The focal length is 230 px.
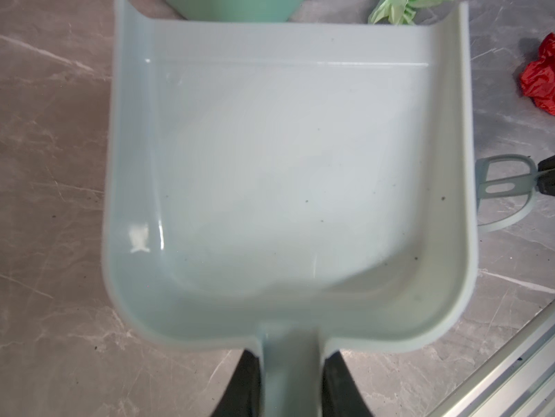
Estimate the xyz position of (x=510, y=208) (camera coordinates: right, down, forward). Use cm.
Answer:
(30.0, 0.0, 28.2)

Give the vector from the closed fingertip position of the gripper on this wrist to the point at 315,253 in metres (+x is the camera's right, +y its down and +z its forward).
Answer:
(0.011, -0.032, 0.003)

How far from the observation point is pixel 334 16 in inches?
11.99

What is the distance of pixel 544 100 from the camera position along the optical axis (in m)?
0.30

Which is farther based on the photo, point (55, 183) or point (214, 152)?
point (55, 183)

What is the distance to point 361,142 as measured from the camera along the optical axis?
0.321ft

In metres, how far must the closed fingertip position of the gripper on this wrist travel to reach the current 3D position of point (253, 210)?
0.05

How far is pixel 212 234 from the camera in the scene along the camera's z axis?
9.9 cm

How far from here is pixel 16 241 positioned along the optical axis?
24.5 cm

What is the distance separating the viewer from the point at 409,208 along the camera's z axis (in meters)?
0.10

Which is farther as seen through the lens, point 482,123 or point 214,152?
point 482,123

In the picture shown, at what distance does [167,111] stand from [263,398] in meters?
0.10

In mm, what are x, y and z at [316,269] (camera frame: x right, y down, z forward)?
(16, 24, 98)

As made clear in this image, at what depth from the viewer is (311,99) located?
3.86 inches

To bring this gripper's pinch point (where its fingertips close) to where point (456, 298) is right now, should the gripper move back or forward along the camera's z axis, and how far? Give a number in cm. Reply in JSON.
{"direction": "back", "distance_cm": 1.9}

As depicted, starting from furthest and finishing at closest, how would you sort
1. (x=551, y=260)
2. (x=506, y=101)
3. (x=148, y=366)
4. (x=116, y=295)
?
1. (x=506, y=101)
2. (x=551, y=260)
3. (x=148, y=366)
4. (x=116, y=295)

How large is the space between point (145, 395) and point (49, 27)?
0.38 meters

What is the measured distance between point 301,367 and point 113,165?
0.303ft

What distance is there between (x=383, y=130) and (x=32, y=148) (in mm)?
341

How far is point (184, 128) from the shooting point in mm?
99

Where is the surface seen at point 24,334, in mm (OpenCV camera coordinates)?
(-234, 109, 234)

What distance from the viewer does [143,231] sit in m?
0.10

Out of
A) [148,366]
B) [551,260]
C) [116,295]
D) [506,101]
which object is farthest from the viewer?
[506,101]

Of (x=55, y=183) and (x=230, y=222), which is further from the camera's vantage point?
(x=55, y=183)

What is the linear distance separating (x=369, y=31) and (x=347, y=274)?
0.09 meters

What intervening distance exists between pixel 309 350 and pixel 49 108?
0.35m

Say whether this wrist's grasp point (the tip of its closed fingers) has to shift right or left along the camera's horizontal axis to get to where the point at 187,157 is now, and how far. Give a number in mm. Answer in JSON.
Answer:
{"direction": "left", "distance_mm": 42}
